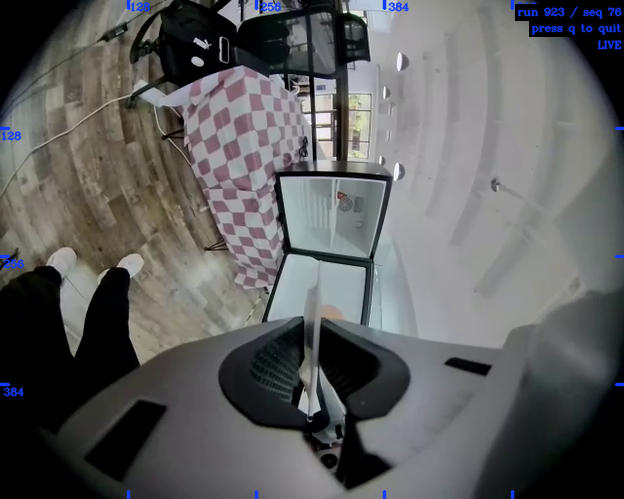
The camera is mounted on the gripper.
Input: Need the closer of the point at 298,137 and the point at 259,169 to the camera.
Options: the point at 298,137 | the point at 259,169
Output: the point at 259,169
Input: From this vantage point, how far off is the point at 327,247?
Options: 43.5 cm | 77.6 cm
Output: 77.6 cm
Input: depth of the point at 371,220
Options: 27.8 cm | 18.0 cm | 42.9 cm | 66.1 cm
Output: 66.1 cm
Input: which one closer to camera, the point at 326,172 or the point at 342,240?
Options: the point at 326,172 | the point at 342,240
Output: the point at 326,172
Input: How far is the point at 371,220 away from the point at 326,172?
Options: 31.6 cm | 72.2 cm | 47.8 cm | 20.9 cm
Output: 31.6 cm
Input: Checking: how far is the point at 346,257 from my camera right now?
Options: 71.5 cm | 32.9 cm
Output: 71.5 cm
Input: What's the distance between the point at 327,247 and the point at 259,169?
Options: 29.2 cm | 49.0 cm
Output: 49.0 cm
